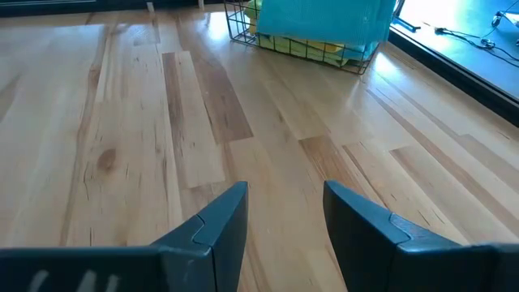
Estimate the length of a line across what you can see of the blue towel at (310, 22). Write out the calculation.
Actual size ≈ 19.8 cm
Edge pixels: (258, 22), (390, 22)
Apparent size = 390 - 258 = 132 px
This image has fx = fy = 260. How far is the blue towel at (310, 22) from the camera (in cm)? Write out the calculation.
Distance = focal length · actual size / apparent size = 260 · 19.8 / 132 = 39.0 cm
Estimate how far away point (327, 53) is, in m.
0.411
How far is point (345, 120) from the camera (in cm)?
32.6
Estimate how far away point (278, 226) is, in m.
0.221
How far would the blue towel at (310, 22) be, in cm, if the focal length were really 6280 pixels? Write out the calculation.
Distance = focal length · actual size / apparent size = 6280 · 19.8 / 132 = 942.0 cm
